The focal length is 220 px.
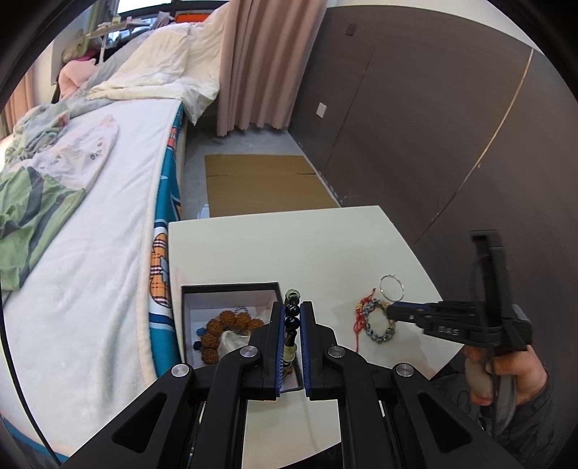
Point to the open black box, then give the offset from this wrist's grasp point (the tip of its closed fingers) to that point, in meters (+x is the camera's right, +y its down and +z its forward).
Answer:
(231, 287), offset (-0.061, 0.003, 0.094)

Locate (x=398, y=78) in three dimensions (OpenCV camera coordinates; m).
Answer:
(0.474, -0.756, 0.664)

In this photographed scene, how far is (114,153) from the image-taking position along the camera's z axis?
39.6cm

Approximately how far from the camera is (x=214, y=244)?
320 millimetres

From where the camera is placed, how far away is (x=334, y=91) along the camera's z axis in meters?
1.080

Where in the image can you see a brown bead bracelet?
(224, 325)

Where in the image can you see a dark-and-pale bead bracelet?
(292, 323)

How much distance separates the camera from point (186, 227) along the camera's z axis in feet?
1.060

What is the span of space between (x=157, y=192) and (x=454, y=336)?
49.6 cm

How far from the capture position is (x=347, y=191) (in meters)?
1.155

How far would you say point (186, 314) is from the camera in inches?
8.25

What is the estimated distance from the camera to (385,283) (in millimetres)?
356

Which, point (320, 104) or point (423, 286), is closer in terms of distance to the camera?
point (423, 286)

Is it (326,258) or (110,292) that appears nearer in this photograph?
(110,292)

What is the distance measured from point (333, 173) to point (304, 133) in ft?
1.655

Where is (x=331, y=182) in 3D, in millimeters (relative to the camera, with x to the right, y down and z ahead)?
(246, -413, 1281)

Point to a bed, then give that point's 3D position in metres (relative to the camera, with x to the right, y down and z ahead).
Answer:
[108,235], at (-0.290, -0.025, 0.268)

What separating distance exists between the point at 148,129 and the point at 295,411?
76.3cm

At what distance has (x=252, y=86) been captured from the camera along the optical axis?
3.954ft

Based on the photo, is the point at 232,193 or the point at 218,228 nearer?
the point at 218,228

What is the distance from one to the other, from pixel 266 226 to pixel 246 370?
313 millimetres
